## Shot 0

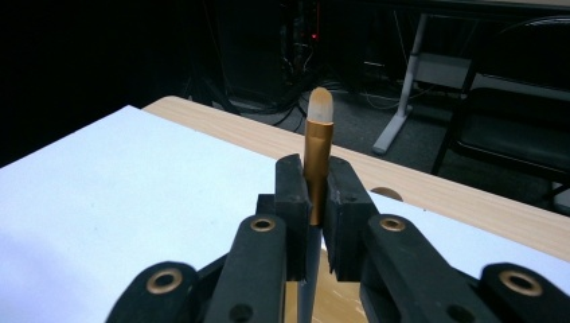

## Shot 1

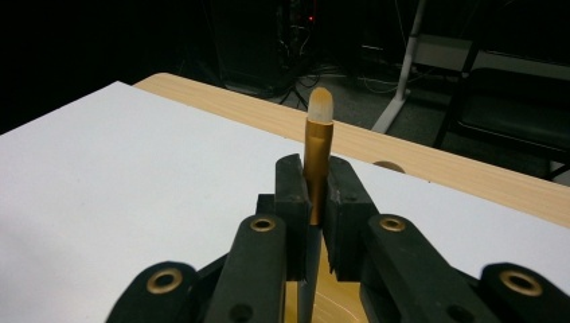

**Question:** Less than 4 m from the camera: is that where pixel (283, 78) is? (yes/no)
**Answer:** Yes

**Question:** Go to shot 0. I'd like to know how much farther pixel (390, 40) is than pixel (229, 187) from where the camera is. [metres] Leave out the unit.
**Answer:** 1.433

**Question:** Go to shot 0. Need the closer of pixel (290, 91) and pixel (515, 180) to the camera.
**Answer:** pixel (515, 180)

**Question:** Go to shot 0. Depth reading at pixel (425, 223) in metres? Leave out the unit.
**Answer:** 0.350

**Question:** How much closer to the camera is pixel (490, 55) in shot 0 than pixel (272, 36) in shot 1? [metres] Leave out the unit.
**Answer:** 0.841

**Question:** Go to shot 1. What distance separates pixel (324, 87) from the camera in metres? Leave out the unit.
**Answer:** 1.871

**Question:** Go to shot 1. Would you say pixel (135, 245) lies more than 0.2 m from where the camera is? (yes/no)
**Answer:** Yes

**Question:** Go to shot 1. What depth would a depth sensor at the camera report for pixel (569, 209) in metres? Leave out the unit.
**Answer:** 0.337

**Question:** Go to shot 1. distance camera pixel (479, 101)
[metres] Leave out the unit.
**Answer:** 0.889

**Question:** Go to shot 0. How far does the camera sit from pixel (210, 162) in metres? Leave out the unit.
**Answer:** 0.464

